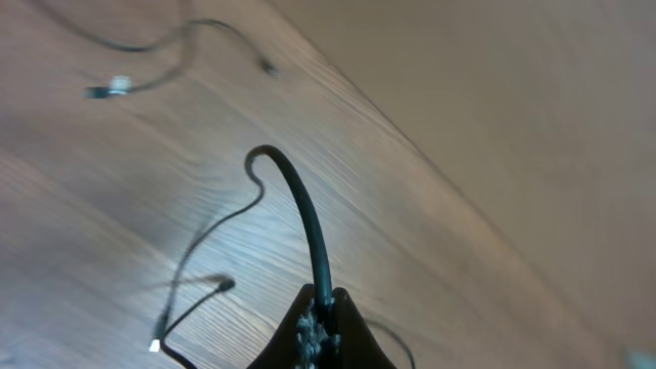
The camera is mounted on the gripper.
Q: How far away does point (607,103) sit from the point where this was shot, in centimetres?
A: Somewhere near 35.7 centimetres.
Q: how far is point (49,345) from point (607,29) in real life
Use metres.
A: Roughly 0.650 metres.
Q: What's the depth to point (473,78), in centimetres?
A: Looks like 42.5 centimetres.
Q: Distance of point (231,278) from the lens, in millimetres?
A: 451 millimetres or so.
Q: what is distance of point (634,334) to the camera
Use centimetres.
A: Somewhere near 72.6 centimetres.
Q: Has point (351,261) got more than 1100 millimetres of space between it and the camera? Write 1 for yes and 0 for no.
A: 0
